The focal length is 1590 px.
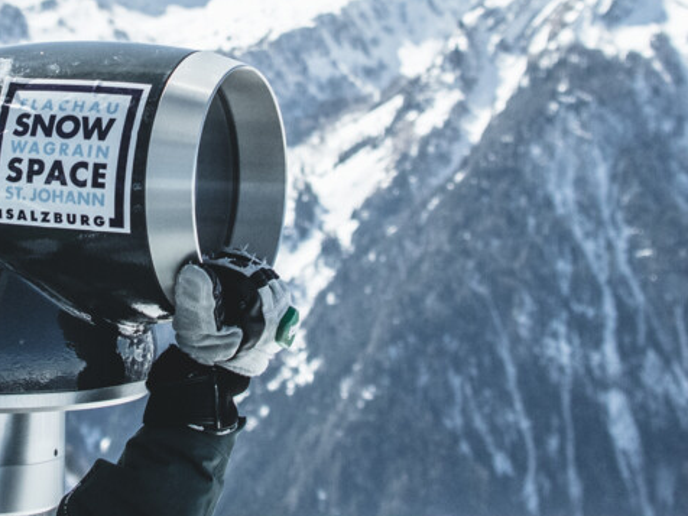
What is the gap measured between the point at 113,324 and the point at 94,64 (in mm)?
466

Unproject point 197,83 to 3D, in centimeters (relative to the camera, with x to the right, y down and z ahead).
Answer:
(-25, -29, 265)

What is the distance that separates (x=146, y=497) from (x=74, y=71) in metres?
0.74

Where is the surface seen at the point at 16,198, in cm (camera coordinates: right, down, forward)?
(-55, -10, 263)

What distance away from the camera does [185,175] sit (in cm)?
259

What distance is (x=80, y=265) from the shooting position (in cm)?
266

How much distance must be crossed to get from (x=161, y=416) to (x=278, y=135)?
0.66 m

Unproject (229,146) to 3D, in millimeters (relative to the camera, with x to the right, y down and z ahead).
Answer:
(-221, -212, 3030)

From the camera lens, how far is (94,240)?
2.61 m

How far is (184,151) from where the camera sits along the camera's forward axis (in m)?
2.59

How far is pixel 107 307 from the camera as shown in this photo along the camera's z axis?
2750mm

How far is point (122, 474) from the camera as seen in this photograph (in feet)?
8.74

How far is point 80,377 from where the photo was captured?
2739 millimetres

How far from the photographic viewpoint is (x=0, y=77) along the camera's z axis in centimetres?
272

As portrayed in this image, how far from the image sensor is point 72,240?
2.63 meters

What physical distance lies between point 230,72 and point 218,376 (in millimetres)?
540

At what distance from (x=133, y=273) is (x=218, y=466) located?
374mm

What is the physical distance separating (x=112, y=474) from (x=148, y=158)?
0.54m
